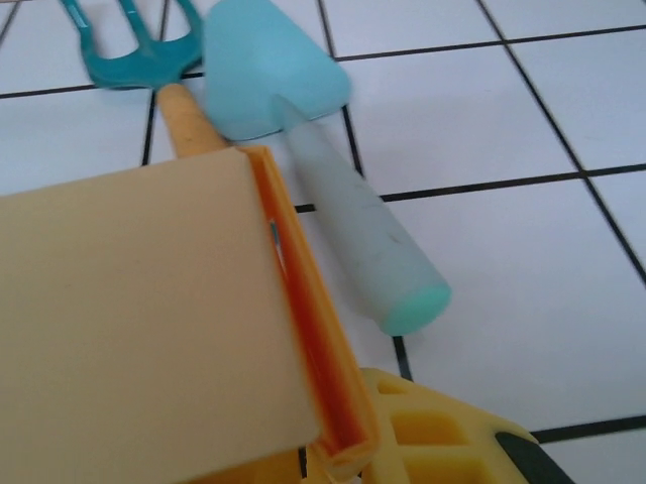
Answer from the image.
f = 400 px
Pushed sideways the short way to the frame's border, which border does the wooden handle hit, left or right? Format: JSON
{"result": "left"}

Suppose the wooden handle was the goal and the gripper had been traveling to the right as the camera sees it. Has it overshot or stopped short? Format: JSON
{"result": "overshot"}

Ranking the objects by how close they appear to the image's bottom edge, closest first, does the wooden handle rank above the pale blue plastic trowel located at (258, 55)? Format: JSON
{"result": "yes"}

